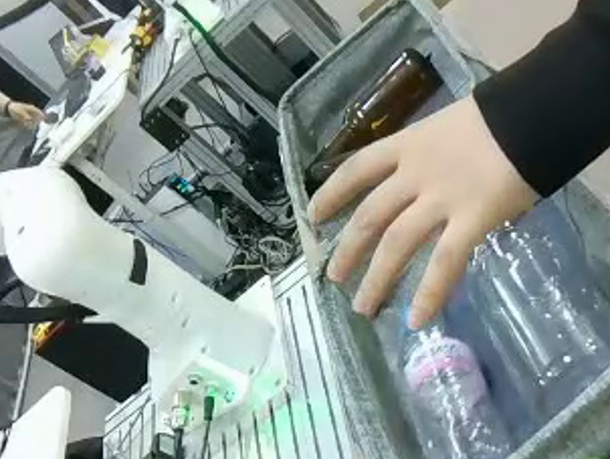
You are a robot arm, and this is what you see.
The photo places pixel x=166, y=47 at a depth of 2.40 m.
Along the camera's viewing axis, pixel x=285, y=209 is 2.60 m out.
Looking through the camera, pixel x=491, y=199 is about 0.38 m away.
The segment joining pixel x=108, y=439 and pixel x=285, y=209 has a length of 1.52 m.
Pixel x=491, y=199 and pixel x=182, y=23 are 2.01 m apart.
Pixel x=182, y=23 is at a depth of 2.22 m.
